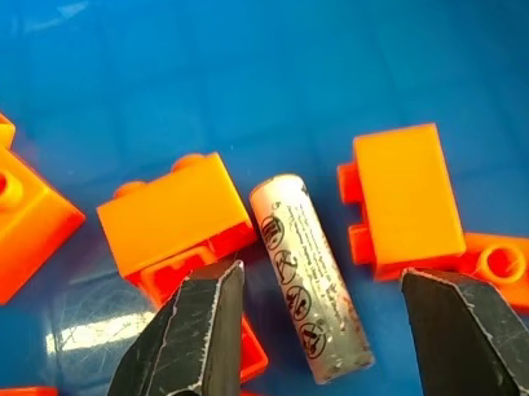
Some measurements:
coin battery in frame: no
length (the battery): 4.5 centimeters
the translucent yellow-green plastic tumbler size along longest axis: no translucent yellow-green plastic tumbler visible
